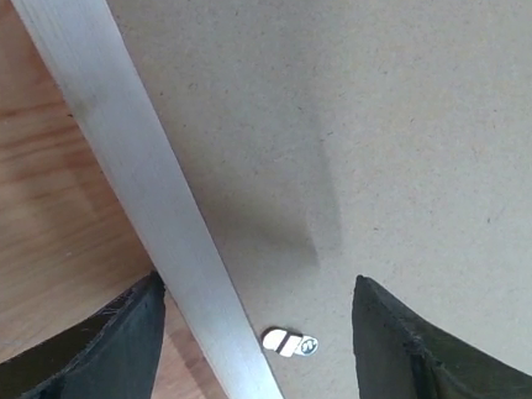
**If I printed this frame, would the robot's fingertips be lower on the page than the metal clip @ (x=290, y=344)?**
no

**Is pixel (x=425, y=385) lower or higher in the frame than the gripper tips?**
lower

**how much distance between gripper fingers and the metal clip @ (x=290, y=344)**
3.9 cm

